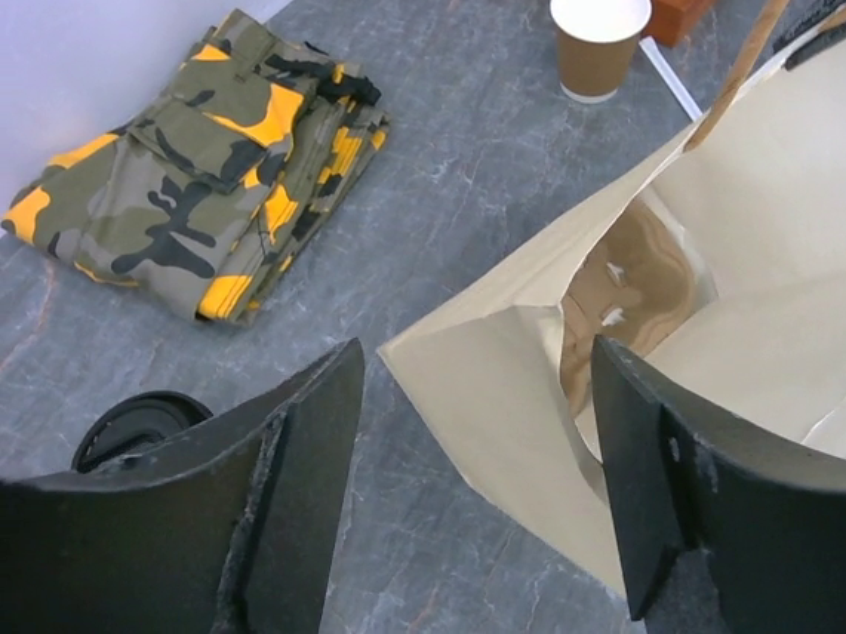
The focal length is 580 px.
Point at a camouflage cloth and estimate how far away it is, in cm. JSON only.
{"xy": [188, 205], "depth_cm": 50.8}
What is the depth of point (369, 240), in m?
0.526
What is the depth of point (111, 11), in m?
0.536
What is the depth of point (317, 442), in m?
0.108
